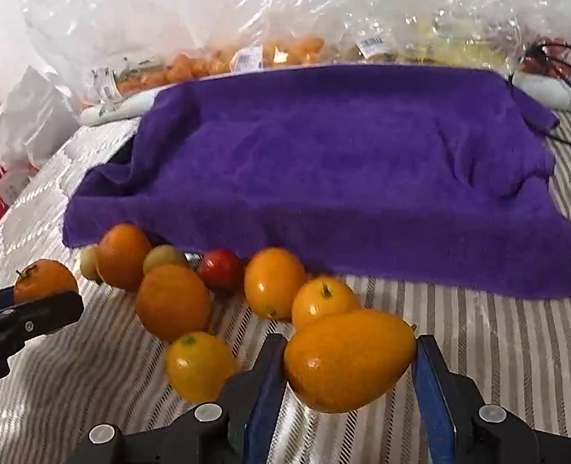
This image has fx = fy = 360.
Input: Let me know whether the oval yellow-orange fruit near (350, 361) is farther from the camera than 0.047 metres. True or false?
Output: True.
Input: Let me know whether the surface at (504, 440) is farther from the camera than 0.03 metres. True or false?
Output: True.
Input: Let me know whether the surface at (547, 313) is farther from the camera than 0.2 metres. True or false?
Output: False.
